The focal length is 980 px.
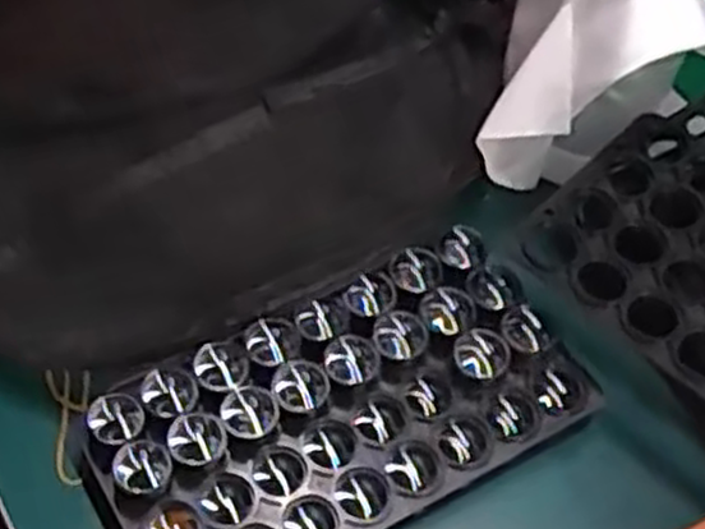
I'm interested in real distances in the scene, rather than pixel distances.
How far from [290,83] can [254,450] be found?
0.181m

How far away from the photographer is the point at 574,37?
16.49 inches

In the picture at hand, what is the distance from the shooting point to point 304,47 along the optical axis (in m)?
0.504

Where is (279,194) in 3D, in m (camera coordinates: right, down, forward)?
(-0.035, -0.032, 0.463)

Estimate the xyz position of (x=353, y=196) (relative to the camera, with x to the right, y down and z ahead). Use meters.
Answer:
(-0.001, -0.032, 0.477)

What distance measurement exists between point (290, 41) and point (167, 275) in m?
0.148

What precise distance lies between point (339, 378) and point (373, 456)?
3.4 cm

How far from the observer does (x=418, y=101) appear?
481 millimetres

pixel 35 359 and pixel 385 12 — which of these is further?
pixel 385 12

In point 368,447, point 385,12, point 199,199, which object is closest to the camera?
point 368,447

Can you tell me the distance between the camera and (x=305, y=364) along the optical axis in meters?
0.395

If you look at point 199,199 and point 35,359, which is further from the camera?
point 199,199

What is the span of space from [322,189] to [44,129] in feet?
0.450

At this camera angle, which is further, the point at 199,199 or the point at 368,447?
the point at 199,199

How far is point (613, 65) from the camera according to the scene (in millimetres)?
410

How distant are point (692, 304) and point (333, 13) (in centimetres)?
23.0

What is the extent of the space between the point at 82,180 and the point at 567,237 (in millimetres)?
216

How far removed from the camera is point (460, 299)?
1.367ft

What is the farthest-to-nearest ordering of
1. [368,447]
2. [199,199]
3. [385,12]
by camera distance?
[385,12]
[199,199]
[368,447]

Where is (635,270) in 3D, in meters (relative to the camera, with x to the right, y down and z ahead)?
(0.111, 0.003, 0.406)

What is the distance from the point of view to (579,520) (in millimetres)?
408

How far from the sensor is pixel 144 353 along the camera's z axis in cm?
40.2

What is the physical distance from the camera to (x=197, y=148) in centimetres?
44.3
